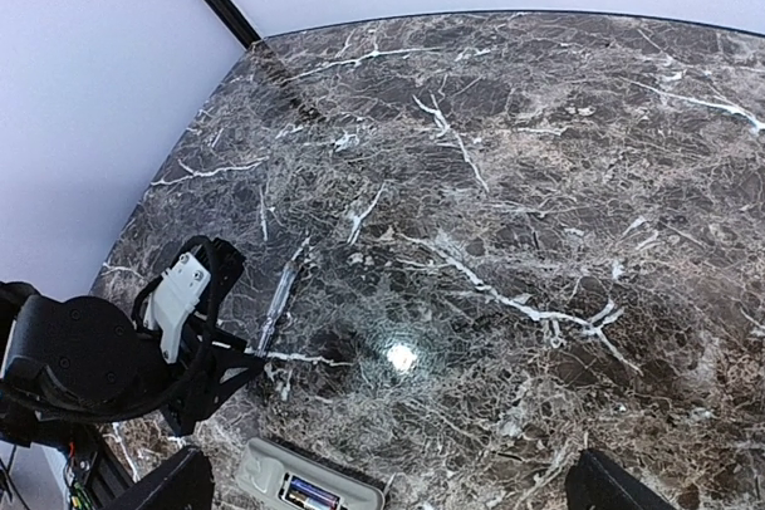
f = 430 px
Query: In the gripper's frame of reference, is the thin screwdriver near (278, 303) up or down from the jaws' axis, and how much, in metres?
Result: Down by 0.126m.
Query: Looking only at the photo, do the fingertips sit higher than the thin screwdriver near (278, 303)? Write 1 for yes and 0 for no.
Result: 0.
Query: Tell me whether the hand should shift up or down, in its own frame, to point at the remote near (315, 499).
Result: Down.
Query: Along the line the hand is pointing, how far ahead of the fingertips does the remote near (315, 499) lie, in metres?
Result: 0.116m.
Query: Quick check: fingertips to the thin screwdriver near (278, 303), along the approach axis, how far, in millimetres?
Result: 286mm.
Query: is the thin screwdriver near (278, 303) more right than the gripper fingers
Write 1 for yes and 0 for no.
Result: 0
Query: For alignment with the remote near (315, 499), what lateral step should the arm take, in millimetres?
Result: Left by 56mm.
